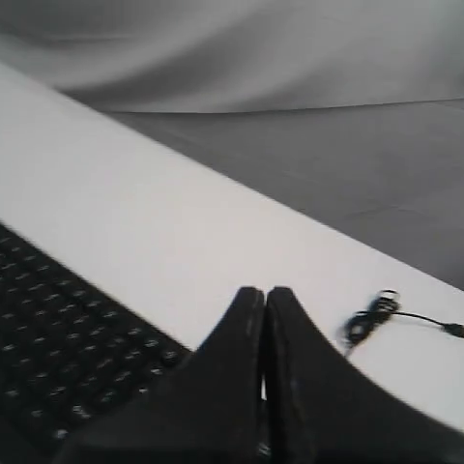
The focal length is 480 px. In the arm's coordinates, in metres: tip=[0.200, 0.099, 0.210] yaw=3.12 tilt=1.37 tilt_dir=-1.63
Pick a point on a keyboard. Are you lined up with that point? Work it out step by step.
Keyboard: pixel (38, 330)
Going straight down, the gripper lands: below the picture
Offset right in the picture ≈ -0.123 m
Offset up in the picture ≈ 0.185 m
Picture right, in the arm's axes = (cos(yaw), sin(yaw)) = (cos(3.12), sin(3.12)) = (-1.000, 0.022)
Picture up, in the arm's axes = (-sin(yaw), cos(yaw)) = (-0.022, -1.000)
Move = offset right * picture right + offset up * picture up = -0.123 * (-1.000, 0.022) + 0.185 * (-0.022, -1.000) = (0.119, -0.188) m
Goal = tip + move = (0.200, 0.099) + (0.119, -0.188) = (0.319, -0.089) m
Length of the move = sqrt(0.119^2 + (-0.188)^2) = 0.222 m
Lined up (within 0.02 m)? 0.222 >= 0.02, so no
